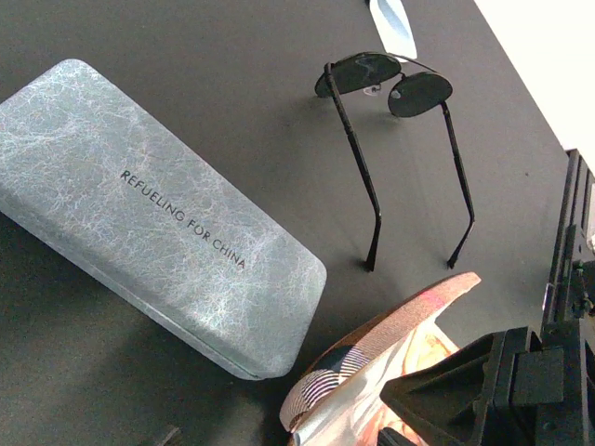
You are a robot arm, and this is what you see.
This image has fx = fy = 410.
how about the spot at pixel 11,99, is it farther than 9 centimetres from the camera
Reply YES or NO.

YES

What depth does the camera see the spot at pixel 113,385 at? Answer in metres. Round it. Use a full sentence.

From where the picture was taken, the spot at pixel 113,385 is about 0.17 metres away.

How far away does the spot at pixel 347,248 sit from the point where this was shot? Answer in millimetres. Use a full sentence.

Seen from the camera, the spot at pixel 347,248 lies at a depth of 283 millimetres.

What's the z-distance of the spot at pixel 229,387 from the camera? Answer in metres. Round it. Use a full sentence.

Relative to the camera, the spot at pixel 229,387 sits at a depth of 0.20 metres.

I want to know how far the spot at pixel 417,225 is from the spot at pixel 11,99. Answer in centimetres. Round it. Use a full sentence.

The distance from the spot at pixel 417,225 to the spot at pixel 11,99 is 29 centimetres.

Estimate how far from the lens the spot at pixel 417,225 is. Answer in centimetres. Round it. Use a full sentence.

Relative to the camera, the spot at pixel 417,225 sits at a depth of 34 centimetres.

